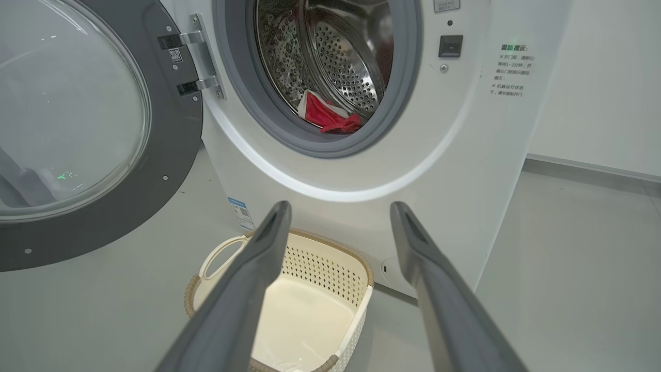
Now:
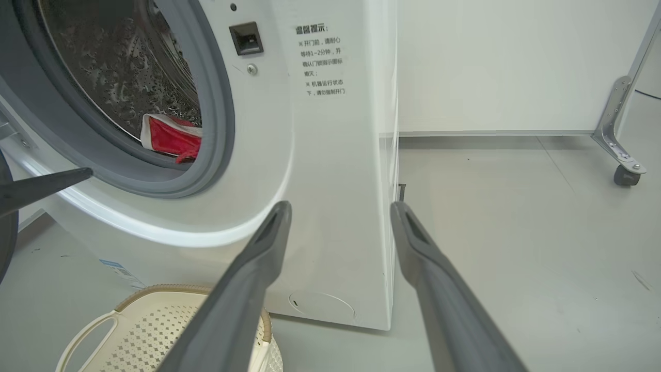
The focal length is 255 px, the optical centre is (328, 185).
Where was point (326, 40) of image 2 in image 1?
[522, 57]
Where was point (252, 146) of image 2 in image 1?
[414, 126]
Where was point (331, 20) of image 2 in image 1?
[533, 44]
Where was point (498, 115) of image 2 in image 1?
[606, 150]
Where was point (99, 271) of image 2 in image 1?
[211, 209]
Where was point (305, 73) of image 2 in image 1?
[495, 77]
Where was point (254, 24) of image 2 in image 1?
[461, 36]
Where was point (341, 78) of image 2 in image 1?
[522, 85]
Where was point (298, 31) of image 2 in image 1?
[503, 47]
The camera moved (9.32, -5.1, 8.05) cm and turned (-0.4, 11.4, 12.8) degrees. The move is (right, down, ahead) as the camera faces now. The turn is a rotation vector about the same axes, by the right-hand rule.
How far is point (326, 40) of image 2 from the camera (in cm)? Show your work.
Same point in image 1: (522, 57)
Lens distortion: too large to triangulate
Depth by eye ≈ 15.2 cm
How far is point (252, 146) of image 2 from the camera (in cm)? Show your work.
Same point in image 1: (414, 126)
Lens distortion: small
With the camera's turn undone = (414, 126) rotated by (0.4, -11.4, -12.8) degrees = (346, 115)
Parallax in x = 346 - 252 = 94 px
Pixels from centre = 346 - 328 = 18 px
Depth = (focal length · move right - pixels from centre · move ahead) / parallax = (255 · 9.32 - 18 · 8.05) / 94 = (2376.6 - 144.9) / 94 = 2231.7 / 94 = 23.7 cm
